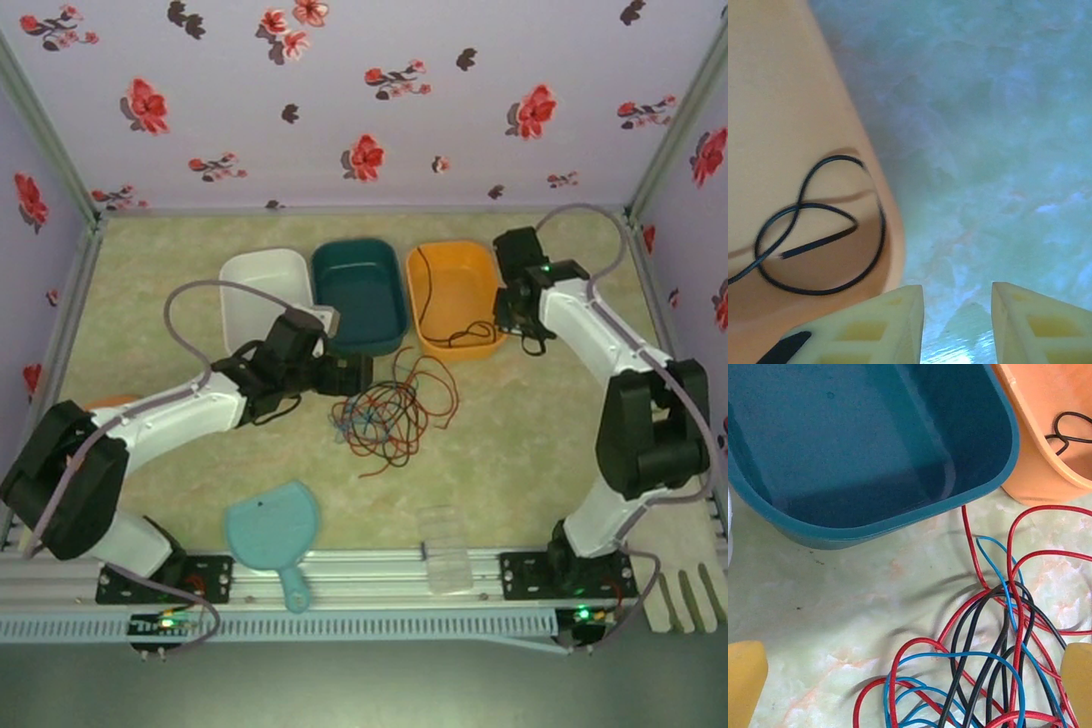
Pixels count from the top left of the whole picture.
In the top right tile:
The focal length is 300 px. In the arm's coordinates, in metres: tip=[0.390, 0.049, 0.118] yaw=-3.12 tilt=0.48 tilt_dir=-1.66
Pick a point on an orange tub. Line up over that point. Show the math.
Orange tub: pixel (776, 114)
Where the gripper would land: (948, 243)
Offset right in the image ≈ -0.108 m
Offset up in the image ≈ 0.087 m
Image right, in the arm's axes = (cos(yaw), sin(yaw)) = (cos(-3.12), sin(-3.12)) = (-1.000, -0.022)
Image up, in the arm's axes = (-sin(yaw), cos(yaw)) = (0.022, -1.000)
Move = offset right × image right + offset up × image up = -0.108 × (-1.000, -0.022) + 0.087 × (0.022, -1.000) = (0.110, -0.085) m
New position = tip + move = (0.390, 0.049) + (0.110, -0.085) = (0.500, -0.036) m
Distance to move = √(0.110² + (-0.085)²) = 0.139 m
Lined up before the move (within 0.02 m)? 0.139 ≥ 0.02, so no
